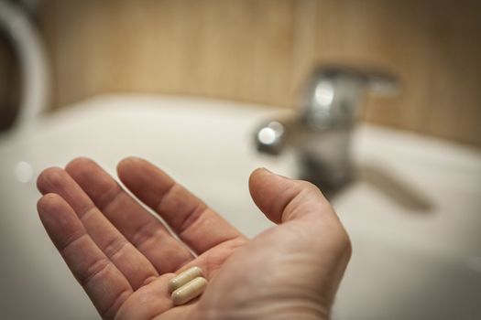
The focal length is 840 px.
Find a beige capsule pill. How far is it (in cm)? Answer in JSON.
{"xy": [189, 291], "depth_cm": 42.8}
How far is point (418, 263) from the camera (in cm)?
53.8
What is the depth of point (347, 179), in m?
0.61
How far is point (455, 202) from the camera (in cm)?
58.3
